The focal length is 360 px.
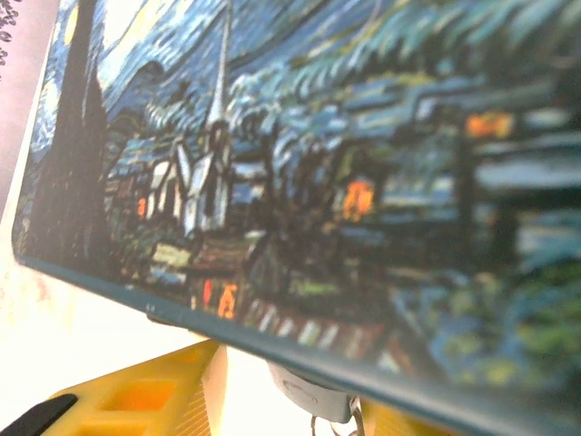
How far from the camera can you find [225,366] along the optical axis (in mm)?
91

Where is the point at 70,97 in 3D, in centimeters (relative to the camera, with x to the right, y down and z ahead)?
(-5.5, -3.1, 8.9)

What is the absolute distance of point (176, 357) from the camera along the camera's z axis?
0.260 ft

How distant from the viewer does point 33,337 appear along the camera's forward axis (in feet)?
1.068

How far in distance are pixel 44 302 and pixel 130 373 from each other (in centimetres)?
31.9

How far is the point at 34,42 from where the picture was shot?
0.531 m

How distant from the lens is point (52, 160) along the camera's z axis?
0.091 metres

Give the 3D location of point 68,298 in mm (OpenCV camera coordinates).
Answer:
(-179, 62, 285)

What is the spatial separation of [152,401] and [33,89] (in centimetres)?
64.2

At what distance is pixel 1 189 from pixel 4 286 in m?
0.193

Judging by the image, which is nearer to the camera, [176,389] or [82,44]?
[176,389]

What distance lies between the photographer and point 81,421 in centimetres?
5.7

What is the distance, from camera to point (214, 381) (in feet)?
0.264

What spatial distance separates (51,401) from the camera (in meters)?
0.062

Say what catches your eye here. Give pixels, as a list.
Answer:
- painted box (300, 173)
- padlock (313, 400)

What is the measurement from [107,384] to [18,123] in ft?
2.070
